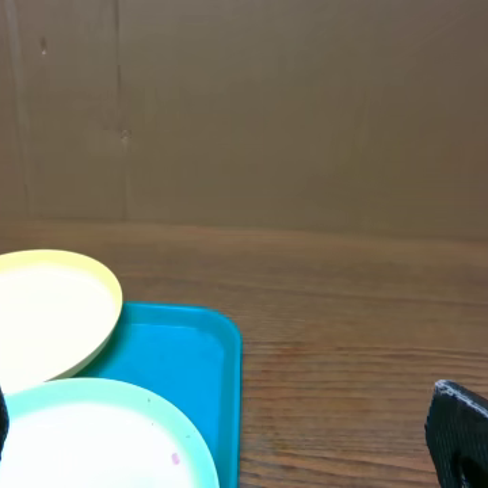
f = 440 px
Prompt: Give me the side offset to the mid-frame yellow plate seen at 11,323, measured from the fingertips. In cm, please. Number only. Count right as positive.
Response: -18.6

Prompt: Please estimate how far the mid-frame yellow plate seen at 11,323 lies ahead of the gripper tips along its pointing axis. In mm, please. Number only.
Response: 259

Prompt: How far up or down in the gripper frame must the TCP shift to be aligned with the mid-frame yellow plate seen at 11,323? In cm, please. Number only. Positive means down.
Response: 16.1

